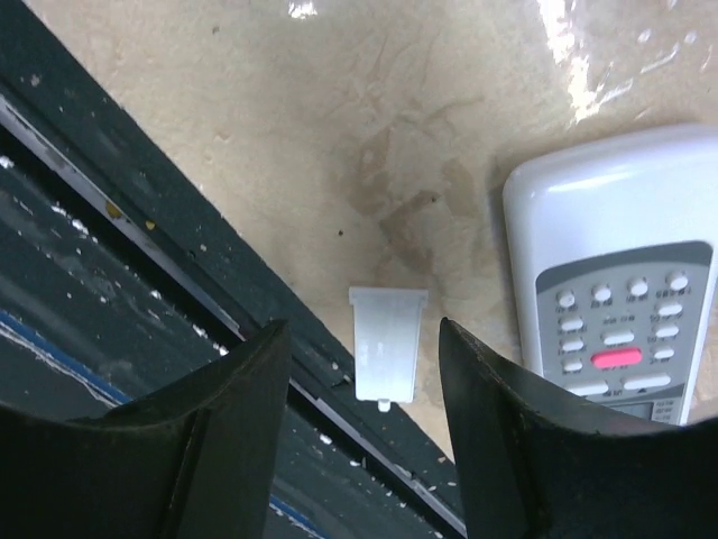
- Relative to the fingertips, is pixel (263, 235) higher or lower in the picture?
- higher
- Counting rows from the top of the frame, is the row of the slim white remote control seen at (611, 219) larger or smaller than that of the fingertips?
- smaller
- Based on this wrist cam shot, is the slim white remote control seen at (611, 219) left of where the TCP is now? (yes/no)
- no
